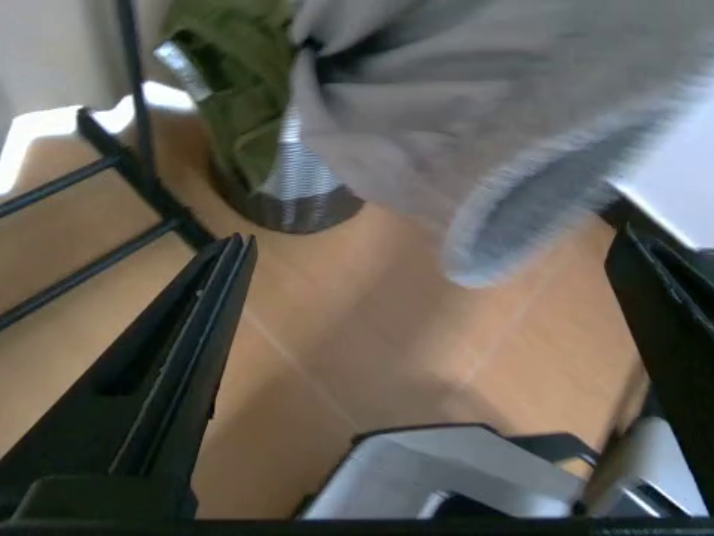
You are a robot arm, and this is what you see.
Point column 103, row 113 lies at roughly 906 mm from the camera.
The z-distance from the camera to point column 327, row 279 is 886 mm.
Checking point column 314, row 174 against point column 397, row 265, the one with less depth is point column 314, row 174.
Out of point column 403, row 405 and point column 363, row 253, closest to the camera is point column 403, row 405.
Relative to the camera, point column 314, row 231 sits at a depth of 905 mm.
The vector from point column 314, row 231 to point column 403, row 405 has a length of 352 mm.
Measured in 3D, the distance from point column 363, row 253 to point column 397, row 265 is 71 mm.
